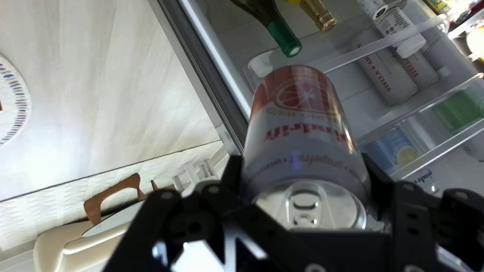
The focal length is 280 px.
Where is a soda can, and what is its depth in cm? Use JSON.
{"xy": [304, 124], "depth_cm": 13.8}
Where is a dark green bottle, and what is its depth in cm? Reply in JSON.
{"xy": [285, 37], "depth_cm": 40.9}
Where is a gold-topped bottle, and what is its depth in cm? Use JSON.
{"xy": [321, 17], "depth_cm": 43.5}
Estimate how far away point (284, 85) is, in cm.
16.9
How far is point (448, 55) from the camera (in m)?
0.519
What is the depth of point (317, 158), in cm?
12.5
